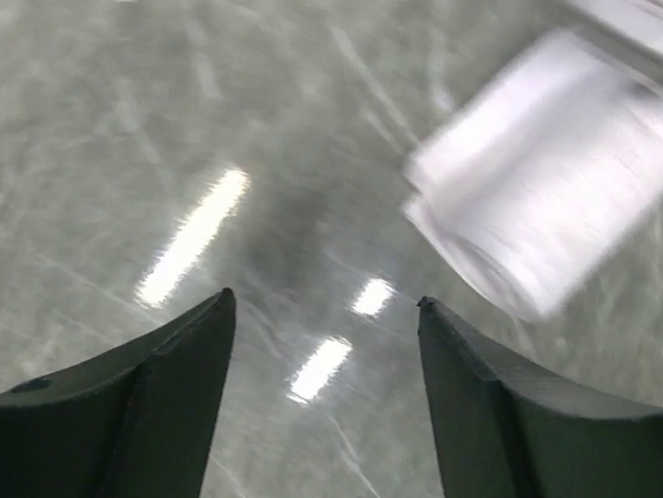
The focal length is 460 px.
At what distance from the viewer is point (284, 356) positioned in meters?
0.273

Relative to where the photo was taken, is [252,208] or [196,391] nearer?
[196,391]

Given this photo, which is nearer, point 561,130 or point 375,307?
point 561,130

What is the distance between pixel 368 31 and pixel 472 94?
7.2 centimetres

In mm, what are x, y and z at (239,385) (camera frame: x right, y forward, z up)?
(-54, 272, -80)

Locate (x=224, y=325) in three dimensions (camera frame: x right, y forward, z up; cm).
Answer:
(-3.2, 13.8, -2.3)

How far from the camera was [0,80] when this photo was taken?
0.793 ft

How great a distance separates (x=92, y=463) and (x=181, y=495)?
44mm

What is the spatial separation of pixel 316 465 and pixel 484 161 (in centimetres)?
20.9

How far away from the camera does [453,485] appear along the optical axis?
0.103 m

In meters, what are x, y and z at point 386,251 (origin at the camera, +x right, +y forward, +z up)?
(0.033, 0.275, -0.001)

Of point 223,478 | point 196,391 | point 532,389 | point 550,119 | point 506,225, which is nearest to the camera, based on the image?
point 532,389

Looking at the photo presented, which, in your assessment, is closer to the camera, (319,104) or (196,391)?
(196,391)

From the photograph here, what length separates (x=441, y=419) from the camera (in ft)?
0.386

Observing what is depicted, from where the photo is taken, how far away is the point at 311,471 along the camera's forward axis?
0.926 feet

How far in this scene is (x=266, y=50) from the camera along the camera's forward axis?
0.256 meters

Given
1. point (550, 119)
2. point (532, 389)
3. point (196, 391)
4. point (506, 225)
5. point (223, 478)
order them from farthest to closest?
point (223, 478) → point (550, 119) → point (506, 225) → point (196, 391) → point (532, 389)

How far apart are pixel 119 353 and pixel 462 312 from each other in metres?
0.228

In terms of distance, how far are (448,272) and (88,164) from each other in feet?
0.698

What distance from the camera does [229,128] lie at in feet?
0.845

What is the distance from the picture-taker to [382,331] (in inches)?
10.99

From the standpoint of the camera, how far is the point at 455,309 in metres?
0.284

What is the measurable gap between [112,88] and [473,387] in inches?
9.61
